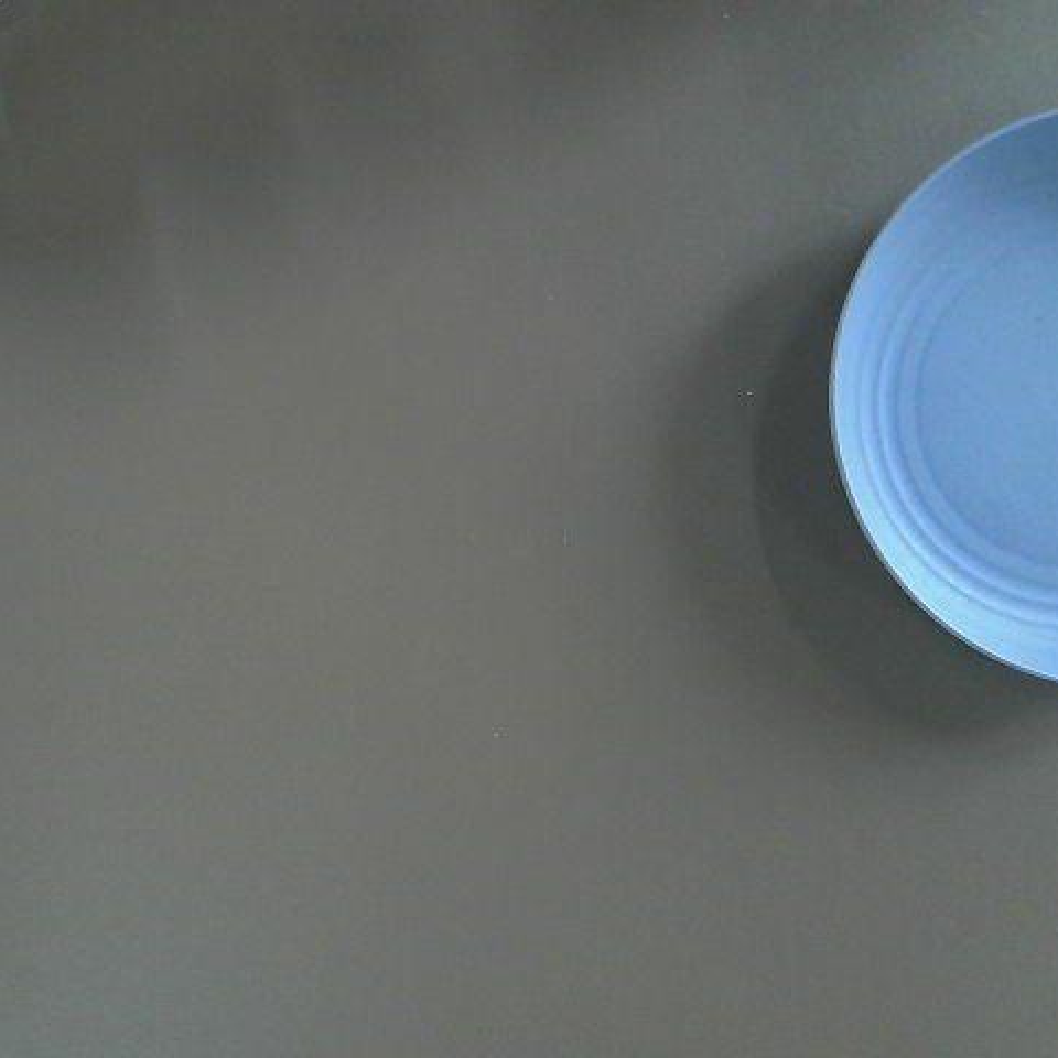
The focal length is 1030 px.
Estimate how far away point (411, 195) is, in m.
0.42
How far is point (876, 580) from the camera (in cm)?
41.7
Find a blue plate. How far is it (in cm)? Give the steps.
Location: (962, 373)
Edges: (961, 155), (961, 635)
Apparent size = 635 - 155 = 480 px
True size ≈ 18.5 cm
Distance = focal length × true size / apparent size = 1030 × 18.5 / 480 = 39.7 cm
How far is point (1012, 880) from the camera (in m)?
0.41
